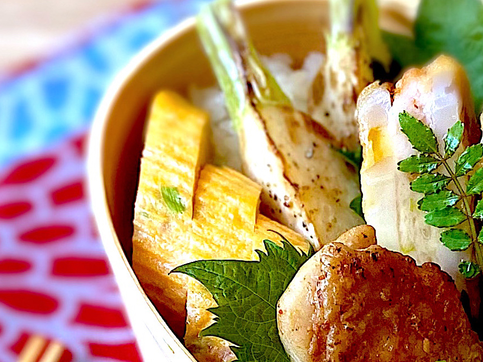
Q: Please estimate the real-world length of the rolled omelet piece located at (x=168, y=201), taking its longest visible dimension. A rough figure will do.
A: 58 mm
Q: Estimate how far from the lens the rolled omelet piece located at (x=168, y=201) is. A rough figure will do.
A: 388 mm
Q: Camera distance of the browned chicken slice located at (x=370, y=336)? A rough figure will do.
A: 347 mm
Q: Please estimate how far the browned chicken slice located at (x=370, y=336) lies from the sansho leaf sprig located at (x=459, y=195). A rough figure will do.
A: 40 mm
